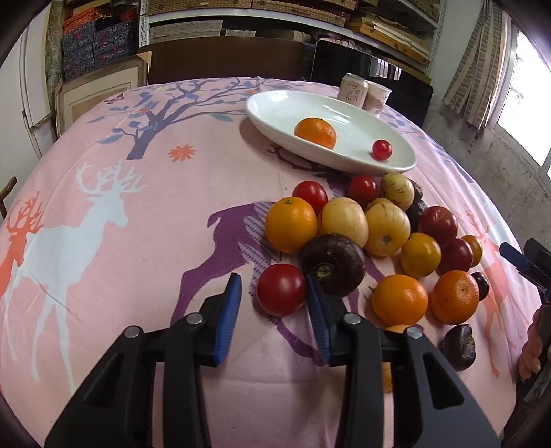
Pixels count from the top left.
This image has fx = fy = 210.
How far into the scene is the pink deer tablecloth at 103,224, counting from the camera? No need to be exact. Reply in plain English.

It's 138 millimetres away.

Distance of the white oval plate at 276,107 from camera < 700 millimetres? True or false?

True.

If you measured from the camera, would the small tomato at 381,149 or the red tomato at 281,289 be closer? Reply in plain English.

Looks like the red tomato.

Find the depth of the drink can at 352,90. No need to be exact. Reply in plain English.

Its depth is about 379 millimetres.

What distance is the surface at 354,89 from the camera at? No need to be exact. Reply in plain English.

It's about 375 millimetres away.

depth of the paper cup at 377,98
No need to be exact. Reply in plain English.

The paper cup at 377,98 sits about 395 millimetres away.

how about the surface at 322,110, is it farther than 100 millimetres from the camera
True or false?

True.

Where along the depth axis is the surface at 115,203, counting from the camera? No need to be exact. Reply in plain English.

Looks like 155 millimetres.

